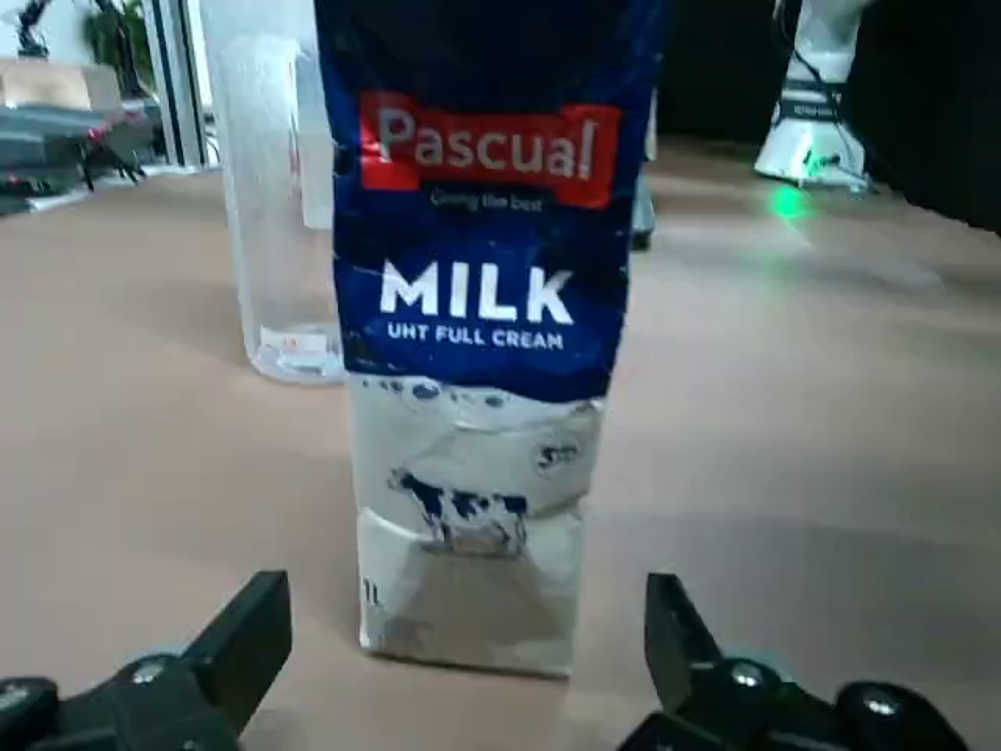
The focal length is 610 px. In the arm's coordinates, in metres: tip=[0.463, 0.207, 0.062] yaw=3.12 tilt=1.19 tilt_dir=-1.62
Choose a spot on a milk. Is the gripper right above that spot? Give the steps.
Milk: at (484, 346)
Spot straight below the gripper: (465, 725)
Gap right in the picture ≈ 0.000 m
Gap up in the picture ≈ 0.018 m
Picture right, in the arm's axes = (cos(yaw), sin(yaw)) = (cos(3.12), sin(3.12)) = (-1.000, 0.022)
Picture up, in the arm's axes = (-sin(yaw), cos(yaw)) = (-0.022, -1.000)
Move = gap right · picture right + gap up · picture up = 0.000 · (-1.000, 0.022) + 0.018 · (-0.022, -1.000) = (0.000, -0.018) m
Goal = tip + move = (0.463, 0.207) + (0.000, -0.018) = (0.463, 0.189) m
Length of the move = √(0.000² + (-0.018)²) = 0.018 m
Lined up (within 0.02 m)? 0.018 < 0.02, so yes
